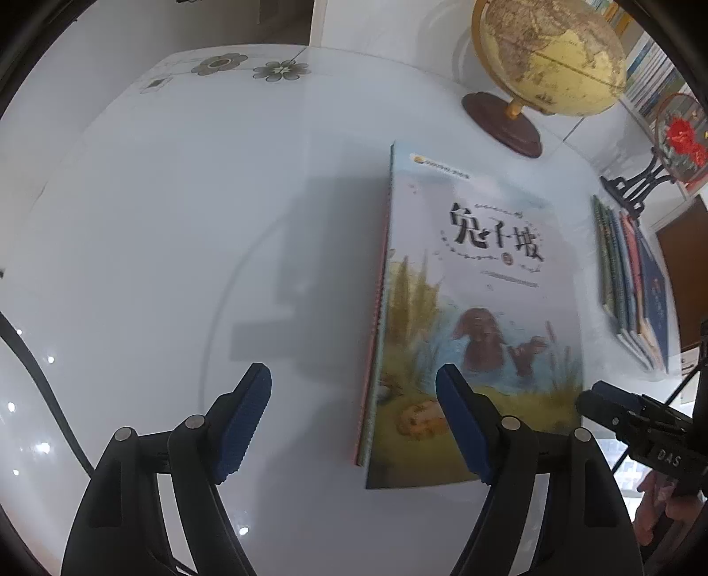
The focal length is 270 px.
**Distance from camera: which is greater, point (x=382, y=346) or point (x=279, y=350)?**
point (x=279, y=350)

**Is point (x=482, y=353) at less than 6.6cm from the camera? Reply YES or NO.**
NO

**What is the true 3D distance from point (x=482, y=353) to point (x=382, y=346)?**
approx. 6.1cm

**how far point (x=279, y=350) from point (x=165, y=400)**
approx. 8.2cm

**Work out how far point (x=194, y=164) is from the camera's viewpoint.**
approx. 18.6cm

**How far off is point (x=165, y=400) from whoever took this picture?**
approx. 12.7cm

